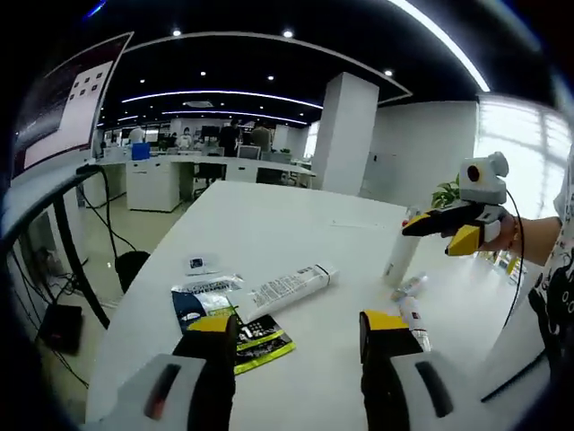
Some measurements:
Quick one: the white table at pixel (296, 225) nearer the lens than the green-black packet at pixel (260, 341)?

No.

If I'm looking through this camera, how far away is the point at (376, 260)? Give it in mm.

426

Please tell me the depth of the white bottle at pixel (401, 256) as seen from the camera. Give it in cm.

31.3

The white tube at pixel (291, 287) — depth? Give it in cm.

25.9

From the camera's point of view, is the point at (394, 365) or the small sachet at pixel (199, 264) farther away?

small sachet at pixel (199, 264)

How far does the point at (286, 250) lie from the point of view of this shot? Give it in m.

0.409

